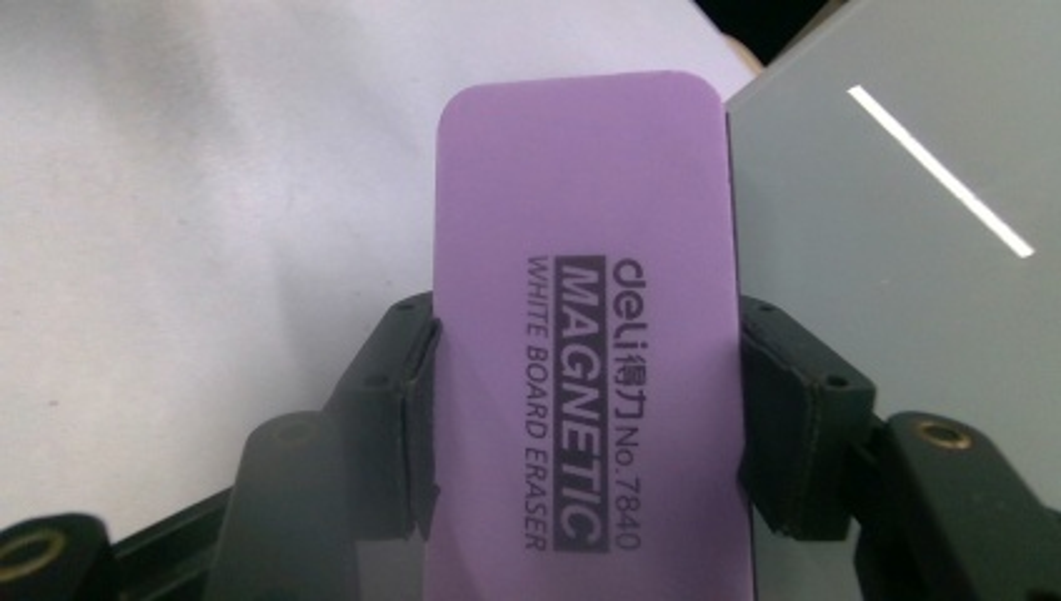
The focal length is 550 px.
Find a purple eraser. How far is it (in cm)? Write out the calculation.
Location: (591, 509)
Edge pixels: (444, 336), (736, 336)
Size in pixels = 736 - 444 = 292 px
Actual size ≈ 4.1 cm
Distance from the camera = focal length * actual size / size in pixels = 550 * 4.1 / 292 = 7.7 cm
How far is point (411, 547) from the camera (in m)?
0.11
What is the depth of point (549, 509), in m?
0.07
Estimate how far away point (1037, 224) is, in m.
0.08
